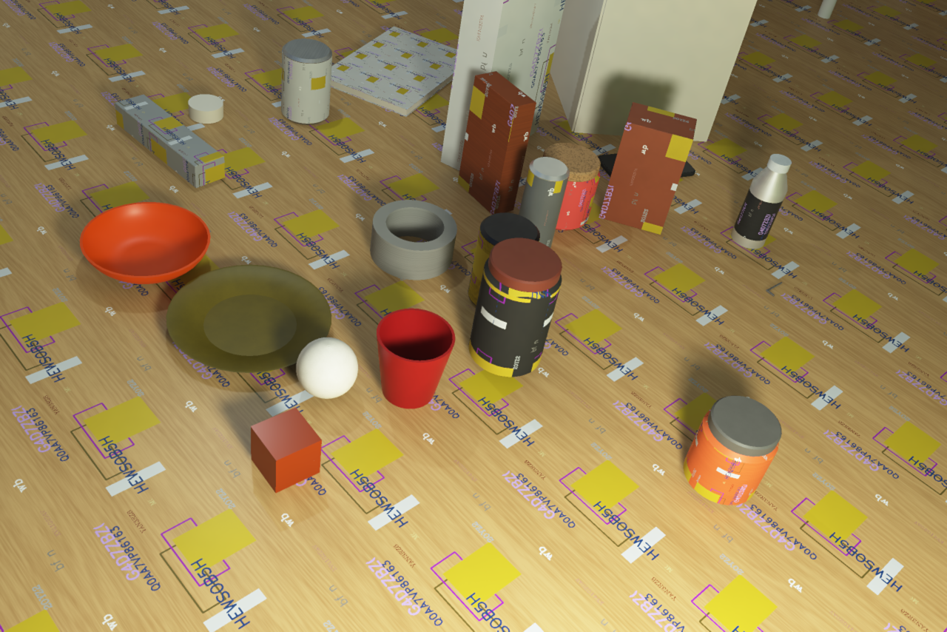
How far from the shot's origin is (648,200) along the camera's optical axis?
1.340m

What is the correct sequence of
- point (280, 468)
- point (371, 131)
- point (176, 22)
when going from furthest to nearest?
1. point (176, 22)
2. point (371, 131)
3. point (280, 468)

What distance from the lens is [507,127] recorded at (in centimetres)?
125.2

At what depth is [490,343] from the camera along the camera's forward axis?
3.511 ft

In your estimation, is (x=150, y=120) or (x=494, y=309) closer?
(x=494, y=309)

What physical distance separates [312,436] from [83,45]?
0.950 m

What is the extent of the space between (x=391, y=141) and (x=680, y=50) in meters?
0.477

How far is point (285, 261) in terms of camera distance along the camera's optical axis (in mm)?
1200

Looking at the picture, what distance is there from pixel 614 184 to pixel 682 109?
0.983 feet

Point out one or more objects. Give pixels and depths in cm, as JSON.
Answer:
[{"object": "cube", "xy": [285, 449], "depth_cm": 91.1}, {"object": "ball", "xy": [327, 368], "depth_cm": 99.1}]

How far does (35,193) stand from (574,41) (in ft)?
2.826

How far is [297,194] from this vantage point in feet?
4.305

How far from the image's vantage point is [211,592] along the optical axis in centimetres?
84.2

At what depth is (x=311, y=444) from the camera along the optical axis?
0.920 m

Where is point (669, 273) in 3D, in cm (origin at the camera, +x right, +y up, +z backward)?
(27.2, 5.9, -130.3)

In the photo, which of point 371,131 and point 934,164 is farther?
point 934,164

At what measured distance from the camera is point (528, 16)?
131.3 cm

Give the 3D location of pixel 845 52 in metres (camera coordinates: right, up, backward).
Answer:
(0.781, 0.553, -1.976)
